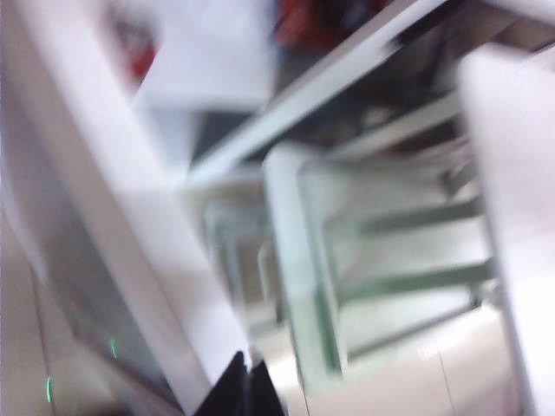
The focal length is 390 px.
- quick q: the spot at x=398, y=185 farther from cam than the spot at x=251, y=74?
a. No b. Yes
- b
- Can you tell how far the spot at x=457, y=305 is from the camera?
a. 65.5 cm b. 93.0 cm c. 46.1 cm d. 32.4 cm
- b
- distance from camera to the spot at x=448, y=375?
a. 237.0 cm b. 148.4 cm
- b
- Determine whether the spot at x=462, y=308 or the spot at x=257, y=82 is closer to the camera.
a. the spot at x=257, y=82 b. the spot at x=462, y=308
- a
